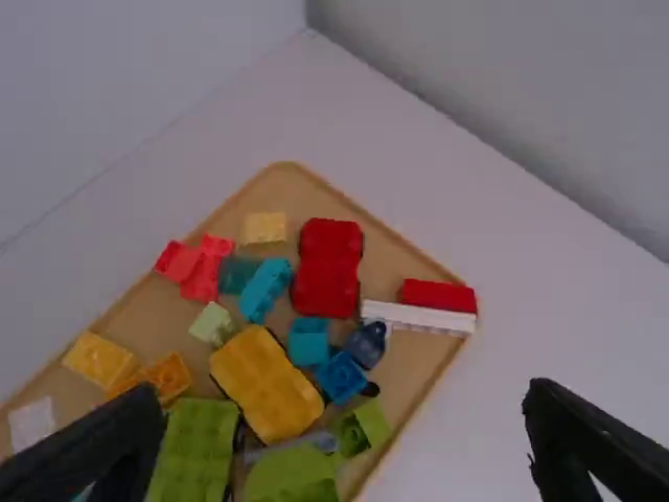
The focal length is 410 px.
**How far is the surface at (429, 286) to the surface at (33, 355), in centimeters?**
35.8 cm.

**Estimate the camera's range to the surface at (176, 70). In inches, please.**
17.2 in.

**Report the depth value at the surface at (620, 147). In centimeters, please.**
39.9 cm.

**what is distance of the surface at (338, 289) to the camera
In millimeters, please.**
362 mm.

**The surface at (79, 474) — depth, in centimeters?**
6.6 cm.

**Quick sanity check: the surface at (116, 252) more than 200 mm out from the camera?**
Yep.

